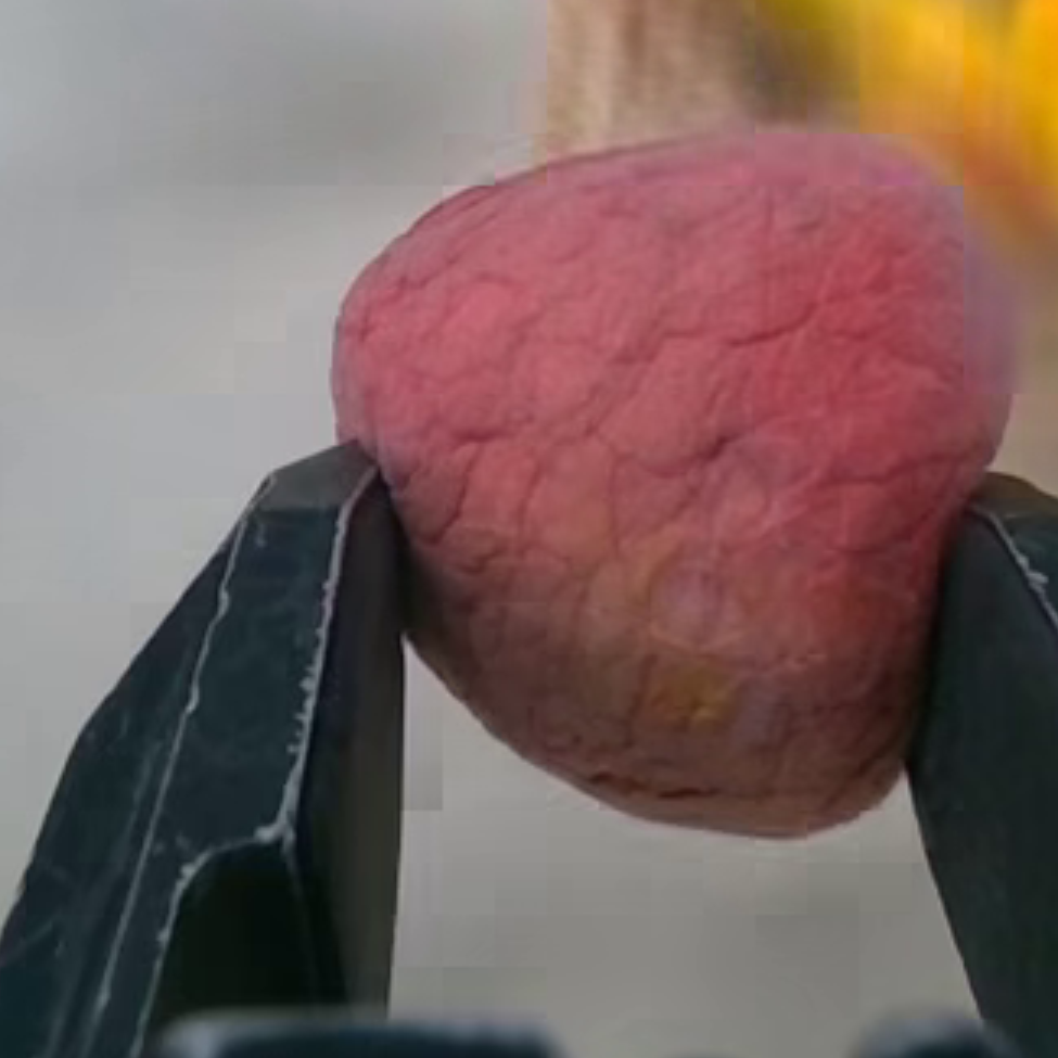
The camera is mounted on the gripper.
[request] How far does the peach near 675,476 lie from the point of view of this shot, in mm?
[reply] Around 79 mm.
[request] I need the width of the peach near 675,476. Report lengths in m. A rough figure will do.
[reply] Around 0.04 m.
